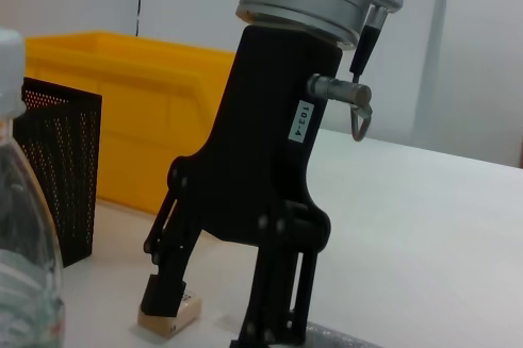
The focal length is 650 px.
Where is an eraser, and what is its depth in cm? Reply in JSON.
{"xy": [172, 322], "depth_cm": 34.9}
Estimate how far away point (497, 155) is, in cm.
247.2
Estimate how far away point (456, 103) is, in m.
2.487
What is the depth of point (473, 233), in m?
0.547
